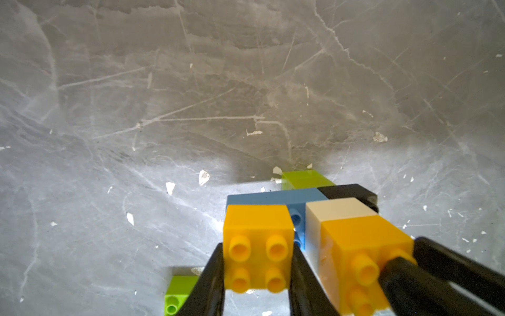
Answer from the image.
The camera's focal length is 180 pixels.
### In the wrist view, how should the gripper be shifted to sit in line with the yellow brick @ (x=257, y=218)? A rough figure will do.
1mm right; 23mm up

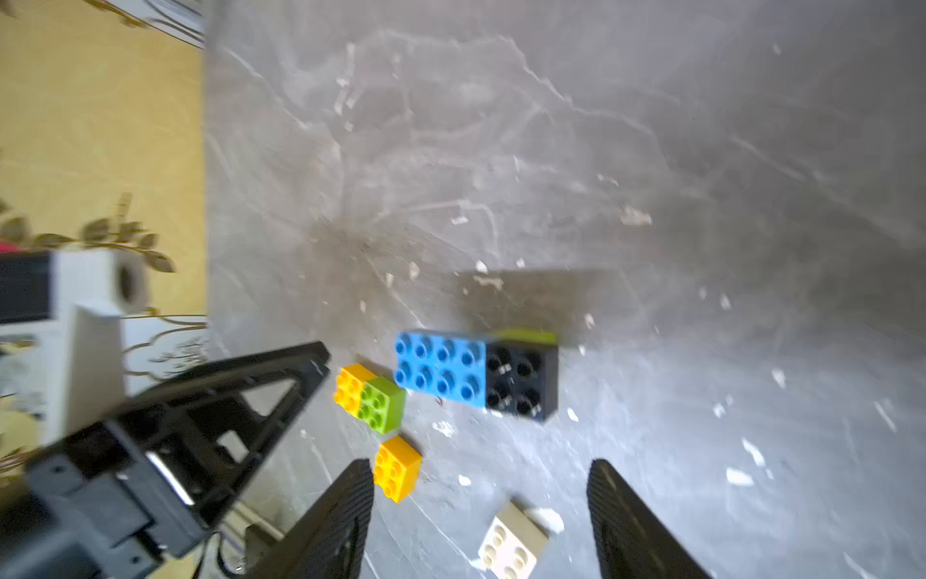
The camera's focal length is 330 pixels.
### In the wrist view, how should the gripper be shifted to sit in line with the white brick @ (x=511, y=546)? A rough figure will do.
22mm right; 131mm down

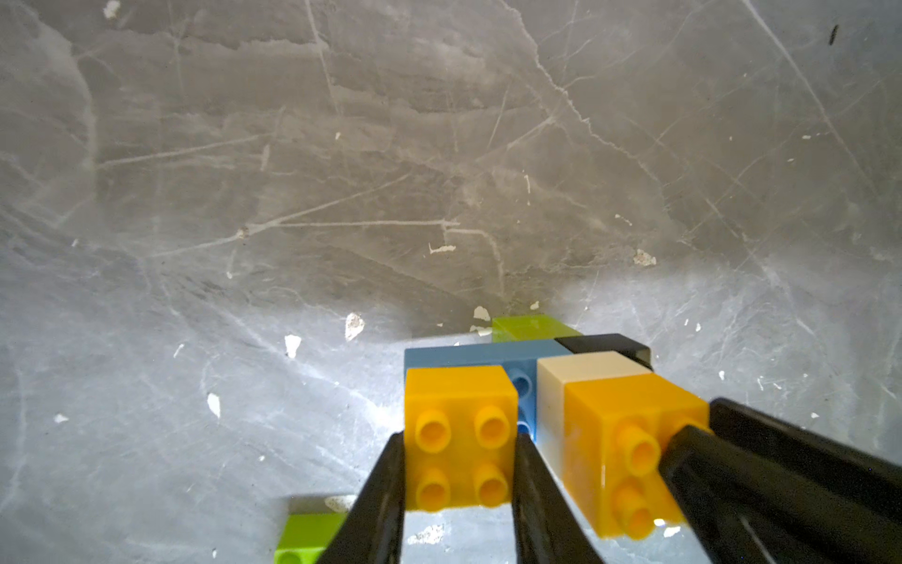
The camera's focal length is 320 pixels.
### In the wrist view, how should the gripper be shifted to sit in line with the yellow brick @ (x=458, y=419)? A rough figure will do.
1mm right; 19mm up

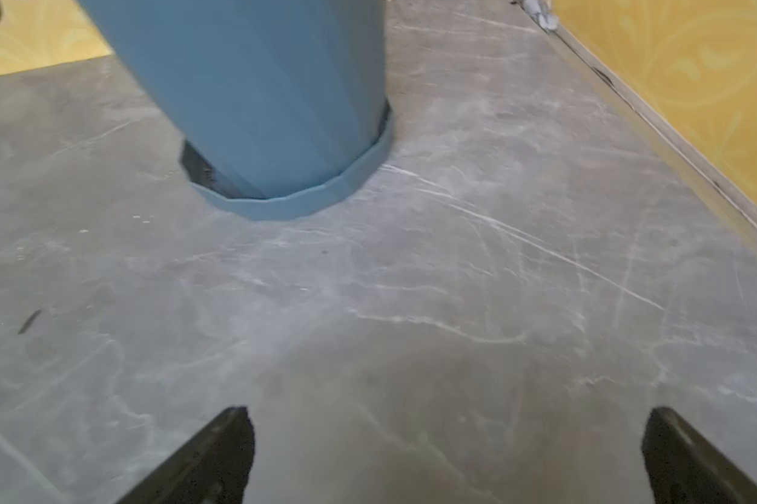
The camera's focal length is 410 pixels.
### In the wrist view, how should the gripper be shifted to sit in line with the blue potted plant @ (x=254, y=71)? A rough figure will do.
79mm left; 55mm up

